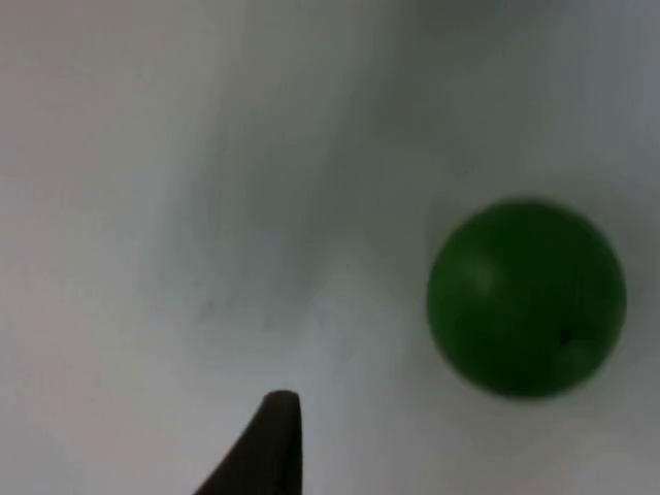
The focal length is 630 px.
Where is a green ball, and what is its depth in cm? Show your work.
Pixel: (528, 297)
Endpoints: (427, 298), (625, 298)
Size in the image = 625 - 427 = 198 px
True size: about 4.4 cm
Depth = focal length * true size / size in the image = 630 * 4.4 / 198 = 14.0 cm
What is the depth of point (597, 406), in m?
0.175
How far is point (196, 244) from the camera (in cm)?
15.9
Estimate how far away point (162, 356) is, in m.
0.163
